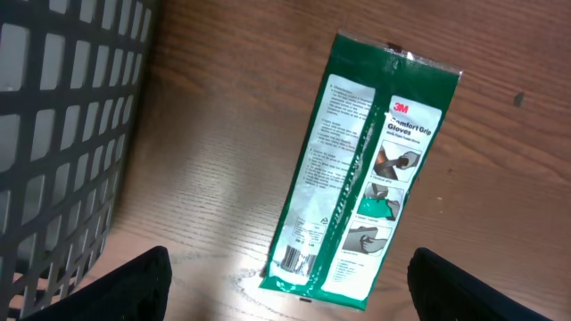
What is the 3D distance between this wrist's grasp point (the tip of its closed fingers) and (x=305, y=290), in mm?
286

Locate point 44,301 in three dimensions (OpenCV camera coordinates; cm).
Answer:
(-16.9, 9.8, 19.9)

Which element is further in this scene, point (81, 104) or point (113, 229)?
point (113, 229)

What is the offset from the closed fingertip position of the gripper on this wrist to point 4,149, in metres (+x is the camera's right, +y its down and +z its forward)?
(-0.120, -0.039, 0.028)

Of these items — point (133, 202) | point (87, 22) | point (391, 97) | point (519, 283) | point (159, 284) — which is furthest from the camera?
point (519, 283)

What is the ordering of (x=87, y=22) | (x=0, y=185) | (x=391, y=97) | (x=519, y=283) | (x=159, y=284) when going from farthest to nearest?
1. (x=519, y=283)
2. (x=391, y=97)
3. (x=87, y=22)
4. (x=0, y=185)
5. (x=159, y=284)

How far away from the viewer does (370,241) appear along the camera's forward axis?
337 mm

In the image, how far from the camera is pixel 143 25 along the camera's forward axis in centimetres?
23.1

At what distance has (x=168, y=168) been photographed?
32.2 cm

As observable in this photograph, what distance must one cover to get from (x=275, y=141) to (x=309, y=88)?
2.64 inches

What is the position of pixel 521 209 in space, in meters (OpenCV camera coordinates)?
(0.288, 0.061, 0.353)

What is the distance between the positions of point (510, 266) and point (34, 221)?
0.491 m

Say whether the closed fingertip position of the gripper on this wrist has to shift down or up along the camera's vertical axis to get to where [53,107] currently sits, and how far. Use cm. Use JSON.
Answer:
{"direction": "up", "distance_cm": 6.1}

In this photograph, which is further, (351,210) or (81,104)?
(351,210)

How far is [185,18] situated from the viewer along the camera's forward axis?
0.285 metres

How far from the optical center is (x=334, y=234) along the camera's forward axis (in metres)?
0.331

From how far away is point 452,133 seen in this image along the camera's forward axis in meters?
0.325

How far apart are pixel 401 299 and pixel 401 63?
294 mm

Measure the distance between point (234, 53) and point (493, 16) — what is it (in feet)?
0.889

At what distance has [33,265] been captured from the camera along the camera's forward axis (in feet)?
0.564

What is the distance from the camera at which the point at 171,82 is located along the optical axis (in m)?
0.300

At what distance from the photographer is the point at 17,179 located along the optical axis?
0.136m

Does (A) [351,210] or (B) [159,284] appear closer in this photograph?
(B) [159,284]

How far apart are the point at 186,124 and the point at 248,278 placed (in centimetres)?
20.1

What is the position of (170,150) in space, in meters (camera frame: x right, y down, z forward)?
(-0.127, -0.012, 0.317)

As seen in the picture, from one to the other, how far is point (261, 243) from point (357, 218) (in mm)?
117

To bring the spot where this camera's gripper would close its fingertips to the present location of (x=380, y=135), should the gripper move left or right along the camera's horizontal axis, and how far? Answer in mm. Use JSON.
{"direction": "right", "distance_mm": 100}
